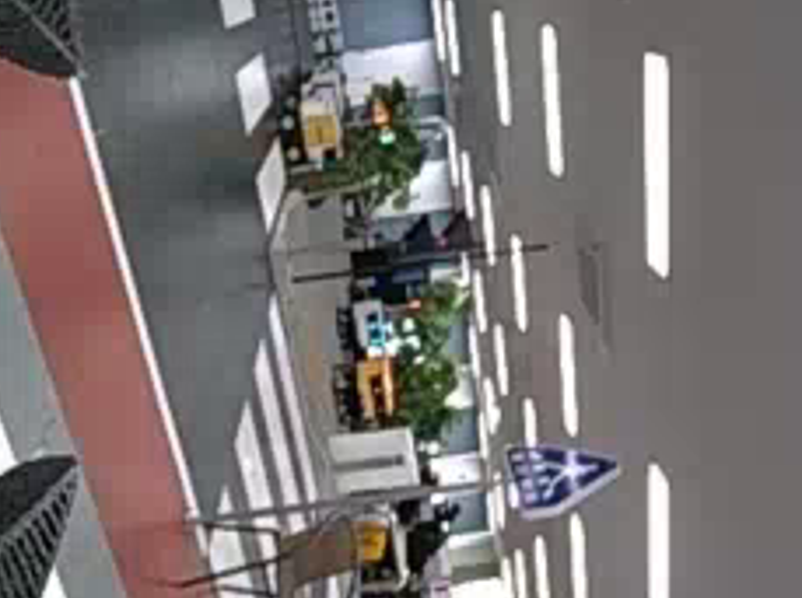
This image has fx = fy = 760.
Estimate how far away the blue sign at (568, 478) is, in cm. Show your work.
Physical size ~ 45.4 cm
Endpoints: (518, 485), (619, 473)
Size in the image = sqrt((619 - 518)**2 + (485 - 473)**2) = 102 px
Depth = focal length * physical size / size in the image = 760 * 45.4 / 102 = 338.3 cm
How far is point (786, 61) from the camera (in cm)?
281.5
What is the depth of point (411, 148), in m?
9.74
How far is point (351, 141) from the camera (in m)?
9.84
